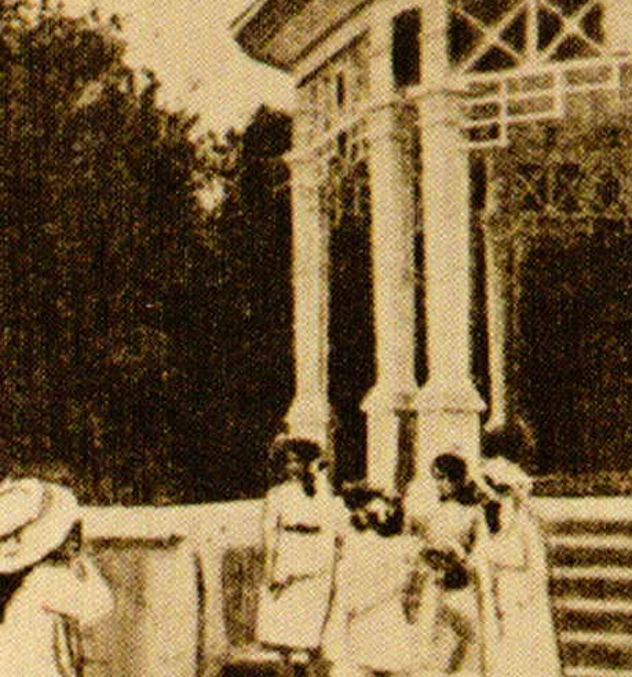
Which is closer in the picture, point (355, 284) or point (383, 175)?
point (383, 175)

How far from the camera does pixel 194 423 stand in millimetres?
7854

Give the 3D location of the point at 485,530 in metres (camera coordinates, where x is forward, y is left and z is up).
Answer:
(7.32, -0.62, -0.71)

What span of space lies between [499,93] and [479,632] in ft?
7.72

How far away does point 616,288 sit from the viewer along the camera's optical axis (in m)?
12.0

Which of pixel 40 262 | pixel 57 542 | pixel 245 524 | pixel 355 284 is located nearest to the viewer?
pixel 57 542

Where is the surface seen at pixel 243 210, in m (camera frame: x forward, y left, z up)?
(8.56, 0.31, 0.55)

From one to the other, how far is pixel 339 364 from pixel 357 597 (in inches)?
106

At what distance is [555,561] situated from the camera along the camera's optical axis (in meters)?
8.69

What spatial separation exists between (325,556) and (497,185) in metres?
4.14

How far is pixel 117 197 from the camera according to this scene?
7.05 m

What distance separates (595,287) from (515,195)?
743mm

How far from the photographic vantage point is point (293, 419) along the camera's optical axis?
9.16m

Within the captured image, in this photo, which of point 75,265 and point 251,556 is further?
point 251,556

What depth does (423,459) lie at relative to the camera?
838cm

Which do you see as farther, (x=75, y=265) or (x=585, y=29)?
(x=585, y=29)

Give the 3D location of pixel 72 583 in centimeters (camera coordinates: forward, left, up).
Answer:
(576, 70, -71)

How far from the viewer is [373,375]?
33.0 ft

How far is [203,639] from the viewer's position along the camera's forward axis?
26.0 ft

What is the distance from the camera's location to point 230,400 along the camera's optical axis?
26.6 feet

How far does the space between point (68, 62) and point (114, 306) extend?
0.88 meters

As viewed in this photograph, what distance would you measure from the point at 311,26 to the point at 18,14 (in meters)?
2.60

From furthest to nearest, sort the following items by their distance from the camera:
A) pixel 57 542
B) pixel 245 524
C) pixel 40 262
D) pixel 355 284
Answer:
pixel 355 284, pixel 245 524, pixel 40 262, pixel 57 542
